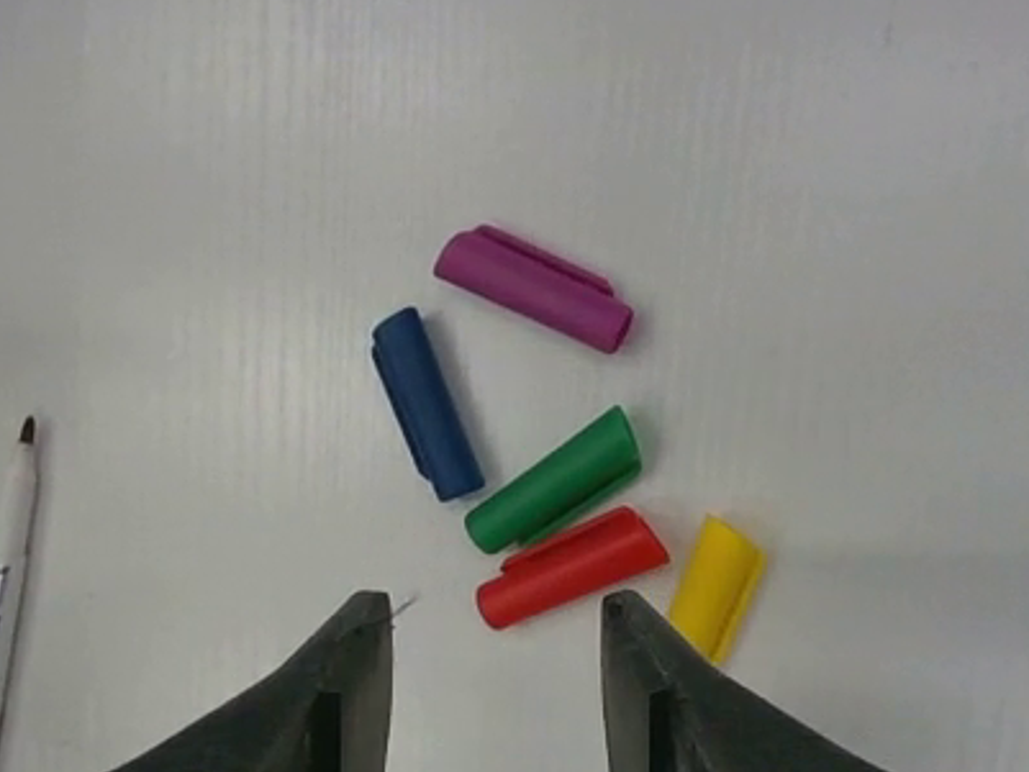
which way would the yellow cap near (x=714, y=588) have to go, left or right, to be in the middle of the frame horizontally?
Left.
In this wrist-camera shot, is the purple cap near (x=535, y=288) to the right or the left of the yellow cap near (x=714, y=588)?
Left.
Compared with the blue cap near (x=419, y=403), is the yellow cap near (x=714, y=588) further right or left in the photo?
Right.
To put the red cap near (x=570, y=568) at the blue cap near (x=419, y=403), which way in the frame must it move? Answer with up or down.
Up.
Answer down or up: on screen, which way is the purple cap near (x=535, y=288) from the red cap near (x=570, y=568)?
Up.
